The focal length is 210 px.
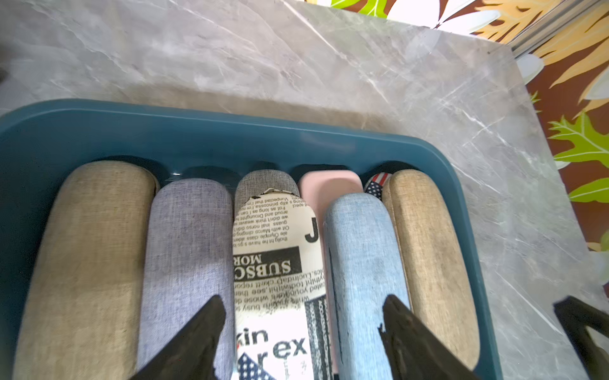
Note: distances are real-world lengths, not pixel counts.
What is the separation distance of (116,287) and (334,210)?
161 mm

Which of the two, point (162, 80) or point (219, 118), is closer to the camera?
point (219, 118)

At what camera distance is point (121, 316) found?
0.139 metres

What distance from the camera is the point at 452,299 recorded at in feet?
0.560

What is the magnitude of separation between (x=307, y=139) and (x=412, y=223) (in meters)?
0.114

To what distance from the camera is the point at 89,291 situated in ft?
0.449

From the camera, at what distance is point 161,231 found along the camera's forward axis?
0.510 ft

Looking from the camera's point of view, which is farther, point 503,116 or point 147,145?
point 503,116

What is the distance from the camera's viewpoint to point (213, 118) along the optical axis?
153 millimetres

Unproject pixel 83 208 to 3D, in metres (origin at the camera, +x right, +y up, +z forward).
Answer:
(-0.154, -0.014, 0.150)

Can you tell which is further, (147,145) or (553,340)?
(553,340)

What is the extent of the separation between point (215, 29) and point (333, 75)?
0.154 m

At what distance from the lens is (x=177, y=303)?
0.146 meters

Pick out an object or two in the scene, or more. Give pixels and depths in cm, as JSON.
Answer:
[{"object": "light blue case", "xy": [362, 263], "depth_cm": 16.4}, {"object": "tan case", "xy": [432, 257], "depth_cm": 17.7}, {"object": "newsprint case", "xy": [277, 263], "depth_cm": 13.6}]

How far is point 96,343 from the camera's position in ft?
0.433

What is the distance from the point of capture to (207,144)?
17.3cm

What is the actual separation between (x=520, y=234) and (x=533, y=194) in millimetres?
85

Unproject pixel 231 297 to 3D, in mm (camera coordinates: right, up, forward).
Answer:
(-55, -79, 164)
